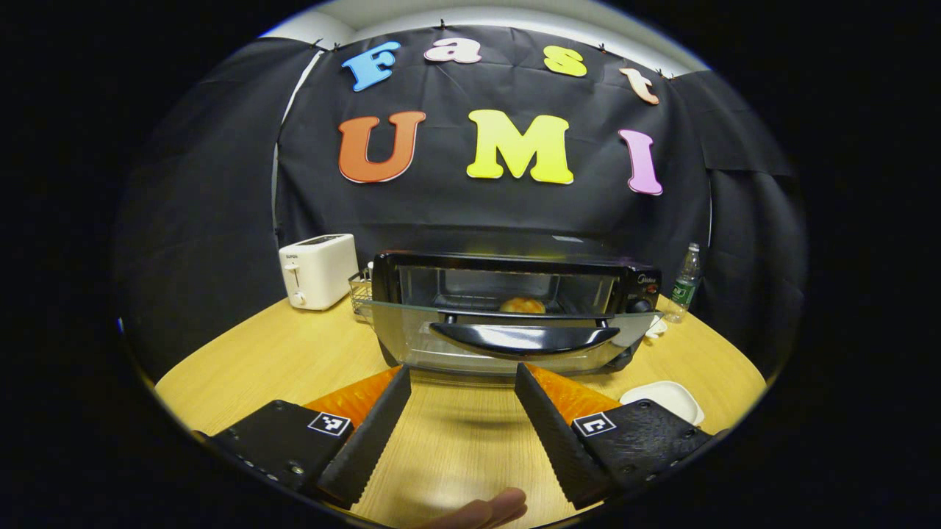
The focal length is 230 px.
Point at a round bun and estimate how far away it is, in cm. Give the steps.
Pixel: (520, 303)
Opposite edges: (502, 304), (544, 306)
Apparent span = √((544 - 502)² + (306 - 304)²) = 42 px
True span ≈ 5.9 cm
Distance from the camera = focal length × true span / apparent span = 230 × 5.9 / 42 = 32.3 cm
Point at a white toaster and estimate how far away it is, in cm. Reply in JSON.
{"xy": [318, 259], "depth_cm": 40.6}
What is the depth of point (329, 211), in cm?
66.8
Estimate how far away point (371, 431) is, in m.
0.071
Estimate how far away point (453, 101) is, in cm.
57.7
